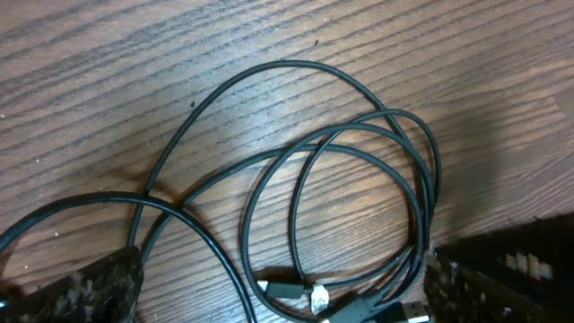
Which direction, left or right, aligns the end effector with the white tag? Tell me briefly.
Right!
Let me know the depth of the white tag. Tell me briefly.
Around 17.9 cm.
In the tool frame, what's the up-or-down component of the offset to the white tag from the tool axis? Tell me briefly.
About 8.0 cm down.
